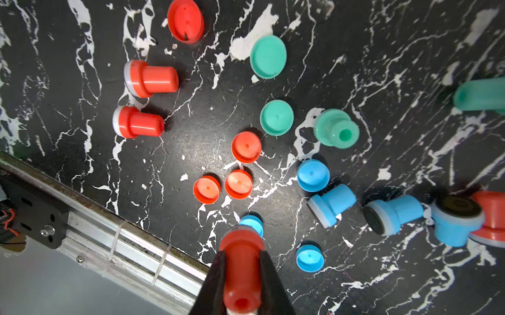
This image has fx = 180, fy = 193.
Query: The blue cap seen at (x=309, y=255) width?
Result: Roughly 0.027 meters.
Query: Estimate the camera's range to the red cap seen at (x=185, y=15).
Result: Roughly 0.133 meters.
